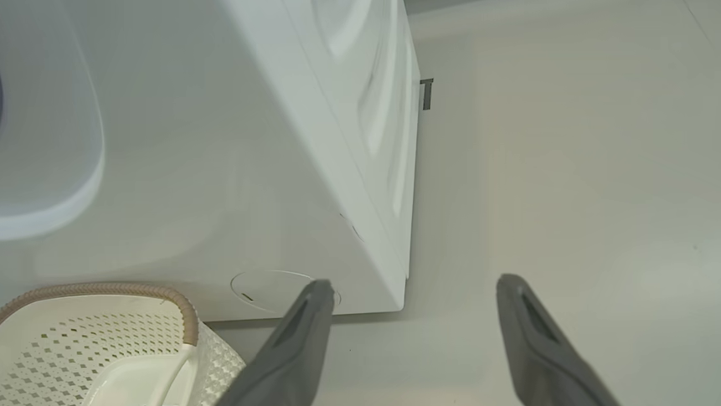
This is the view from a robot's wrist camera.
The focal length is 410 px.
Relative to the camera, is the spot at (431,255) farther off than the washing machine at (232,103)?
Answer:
Yes
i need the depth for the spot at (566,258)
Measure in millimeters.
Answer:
Approximately 443 mm.
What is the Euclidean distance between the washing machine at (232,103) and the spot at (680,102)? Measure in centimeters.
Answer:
I'd say 59.3 cm.
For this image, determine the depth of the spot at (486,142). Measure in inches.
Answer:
Roughly 23.2 in.
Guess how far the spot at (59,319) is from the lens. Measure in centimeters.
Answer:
The camera is 49.1 cm from the spot at (59,319).
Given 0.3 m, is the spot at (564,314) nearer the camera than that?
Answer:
No
